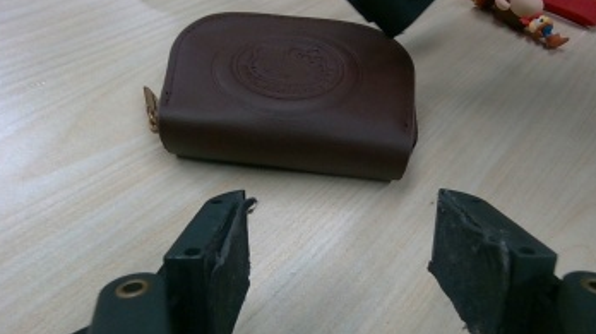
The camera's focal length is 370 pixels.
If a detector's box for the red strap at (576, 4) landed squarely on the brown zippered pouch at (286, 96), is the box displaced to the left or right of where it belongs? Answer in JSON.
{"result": "left"}

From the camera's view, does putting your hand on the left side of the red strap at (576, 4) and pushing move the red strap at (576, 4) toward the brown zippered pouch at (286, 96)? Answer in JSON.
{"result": "no"}

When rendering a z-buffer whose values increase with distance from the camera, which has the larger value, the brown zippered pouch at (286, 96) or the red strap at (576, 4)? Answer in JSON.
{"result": "the red strap"}

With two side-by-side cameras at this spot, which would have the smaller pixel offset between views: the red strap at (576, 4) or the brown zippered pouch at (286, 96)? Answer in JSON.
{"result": "the red strap"}

